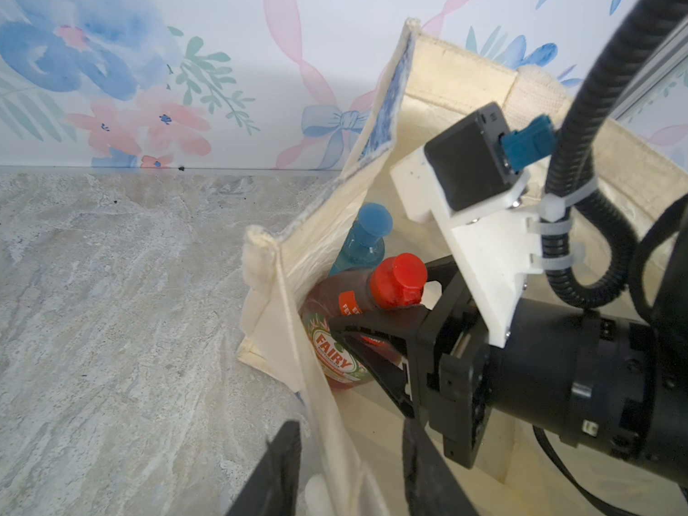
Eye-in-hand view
1. Depth reading at the labelled bottle seen at x=334, y=359? (Unit: cm) Roughly is fine.
Depth: 27 cm.
2. Depth reading at the spot at x=594, y=358? (Unit: cm) Roughly is fine.
Depth: 12 cm.
3. Depth reading at the spot at x=438, y=95? (Unit: cm) Roughly is fine.
Depth: 18 cm.
4. Depth reading at the spot at x=661, y=145? (Unit: cm) Roughly is fine.
Depth: 52 cm.
5. Depth reading at the spot at x=43, y=62? (Unit: cm) Roughly is fine.
Depth: 31 cm.
